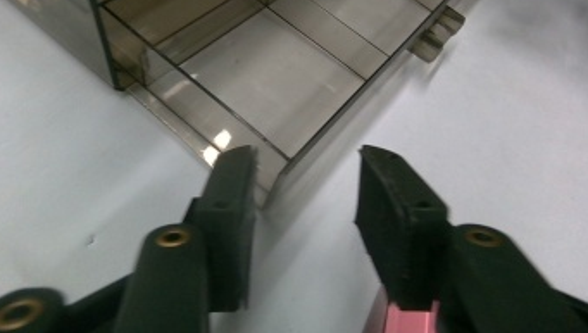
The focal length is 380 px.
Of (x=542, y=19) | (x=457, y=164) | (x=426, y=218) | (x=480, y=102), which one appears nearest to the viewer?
(x=426, y=218)

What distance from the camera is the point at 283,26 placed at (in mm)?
176

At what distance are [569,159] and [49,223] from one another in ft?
0.693

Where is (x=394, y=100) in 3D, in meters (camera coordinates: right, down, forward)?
(0.044, -0.029, 0.169)

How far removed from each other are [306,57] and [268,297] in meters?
0.105

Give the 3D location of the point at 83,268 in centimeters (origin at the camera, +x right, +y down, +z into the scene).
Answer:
(-6.4, 3.1, 11.0)

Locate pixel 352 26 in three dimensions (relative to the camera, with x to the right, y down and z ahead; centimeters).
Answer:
(2.9, -7.0, 18.7)

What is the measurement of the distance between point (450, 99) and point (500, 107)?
0.026 metres

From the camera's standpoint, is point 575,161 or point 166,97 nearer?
point 166,97

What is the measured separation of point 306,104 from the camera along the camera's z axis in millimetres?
157

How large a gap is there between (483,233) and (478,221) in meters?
0.088

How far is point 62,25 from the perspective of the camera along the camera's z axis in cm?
12.6

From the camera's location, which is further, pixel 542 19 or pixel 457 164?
pixel 542 19

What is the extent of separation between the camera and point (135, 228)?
11.8 centimetres

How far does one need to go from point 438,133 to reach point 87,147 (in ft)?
0.462

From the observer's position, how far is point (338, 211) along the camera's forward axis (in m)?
0.138

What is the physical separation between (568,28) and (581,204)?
0.122 meters

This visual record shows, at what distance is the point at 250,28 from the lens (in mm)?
171

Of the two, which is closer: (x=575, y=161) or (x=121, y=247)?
(x=121, y=247)

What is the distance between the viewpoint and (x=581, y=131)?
186 millimetres

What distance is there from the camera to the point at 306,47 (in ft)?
0.567

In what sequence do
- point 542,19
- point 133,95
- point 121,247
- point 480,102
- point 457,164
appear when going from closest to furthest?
point 121,247 → point 133,95 → point 457,164 → point 480,102 → point 542,19

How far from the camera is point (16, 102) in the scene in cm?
12.8
